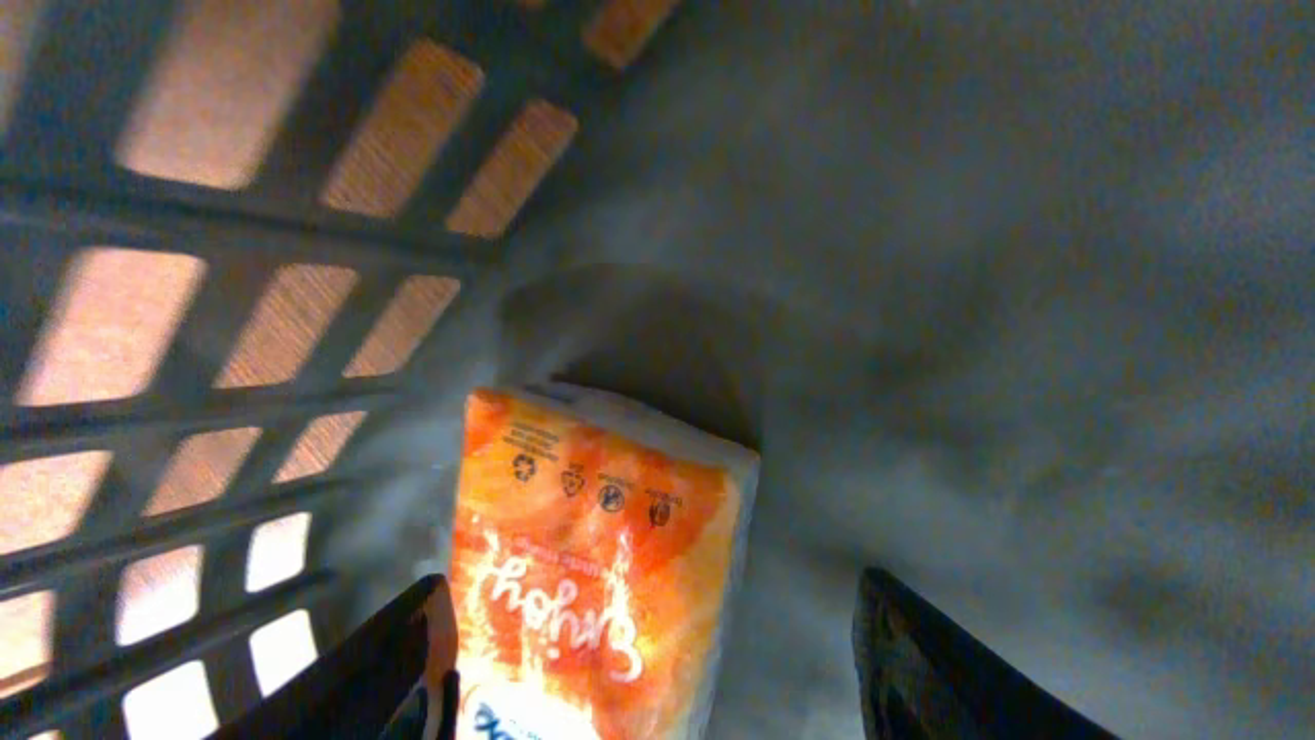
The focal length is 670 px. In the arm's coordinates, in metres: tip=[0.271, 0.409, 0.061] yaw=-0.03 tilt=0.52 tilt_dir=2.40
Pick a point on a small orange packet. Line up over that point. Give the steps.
Small orange packet: pixel (605, 494)
Spot straight below the gripper: (686, 572)
Gap right in the picture ~ -0.014 m
Gap up in the picture ~ 0.012 m
Picture right, in the arm's axes = (cos(yaw), sin(yaw)) = (cos(-0.03), sin(-0.03)) = (1.000, -0.030)
Picture up, in the arm's axes = (-sin(yaw), cos(yaw)) = (0.030, 1.000)
Move = gap right * picture right + gap up * picture up = -0.014 * (1.000, -0.030) + 0.012 * (0.030, 1.000) = (-0.014, 0.012) m
New position = tip + move = (0.271, 0.409) + (-0.014, 0.012) = (0.257, 0.421) m
Distance to move = sqrt((-0.014)**2 + 0.012**2) = 0.018 m
Lined up to begin with (within 0.02 m)? 0.018 < 0.02, so yes
